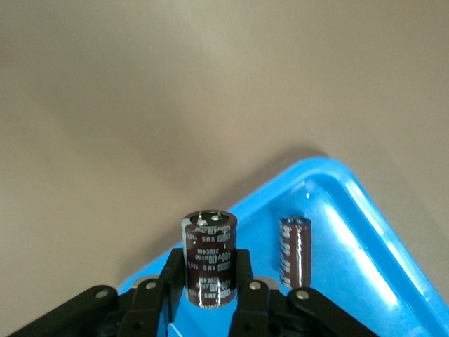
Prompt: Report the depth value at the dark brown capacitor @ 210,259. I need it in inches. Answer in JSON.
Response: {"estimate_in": 5.4}

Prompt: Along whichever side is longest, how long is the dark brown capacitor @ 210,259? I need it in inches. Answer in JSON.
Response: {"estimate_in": 2.1}

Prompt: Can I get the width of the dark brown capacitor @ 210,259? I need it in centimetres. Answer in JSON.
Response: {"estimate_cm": 2.7}

